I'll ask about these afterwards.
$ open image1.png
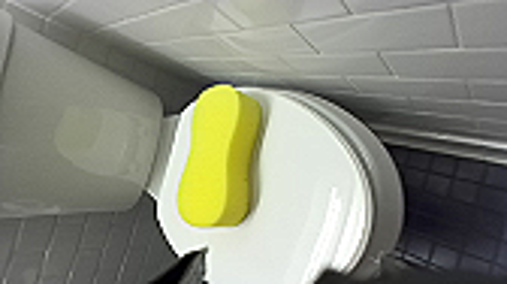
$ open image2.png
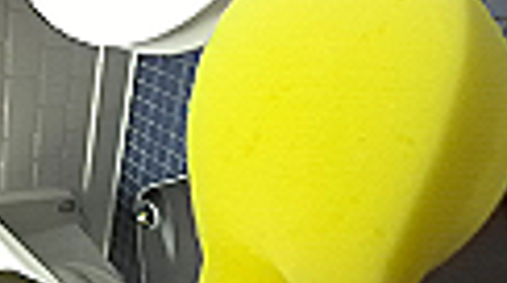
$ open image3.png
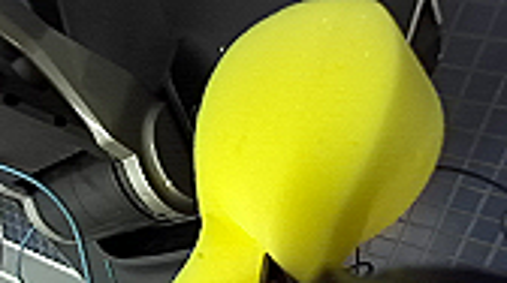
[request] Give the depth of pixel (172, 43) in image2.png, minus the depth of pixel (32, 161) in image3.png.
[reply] 21.9 centimetres
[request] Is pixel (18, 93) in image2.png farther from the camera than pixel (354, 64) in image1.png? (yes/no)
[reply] Yes
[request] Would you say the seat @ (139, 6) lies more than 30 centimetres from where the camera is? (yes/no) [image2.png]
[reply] Yes
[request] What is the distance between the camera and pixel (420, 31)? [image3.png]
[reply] Approx. 22.0 centimetres
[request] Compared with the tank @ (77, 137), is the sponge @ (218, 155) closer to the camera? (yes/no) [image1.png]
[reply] Yes
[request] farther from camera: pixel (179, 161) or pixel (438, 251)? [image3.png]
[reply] Pixel (438, 251)
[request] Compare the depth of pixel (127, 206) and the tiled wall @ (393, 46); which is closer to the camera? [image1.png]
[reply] The tiled wall @ (393, 46)
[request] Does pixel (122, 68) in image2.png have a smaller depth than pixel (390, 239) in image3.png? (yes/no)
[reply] No
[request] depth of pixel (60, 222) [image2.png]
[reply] Approx. 112.3 centimetres
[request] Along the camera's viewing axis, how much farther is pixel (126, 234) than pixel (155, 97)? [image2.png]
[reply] Approx. 18.9 centimetres
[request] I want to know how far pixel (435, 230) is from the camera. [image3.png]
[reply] Approx. 55.0 centimetres
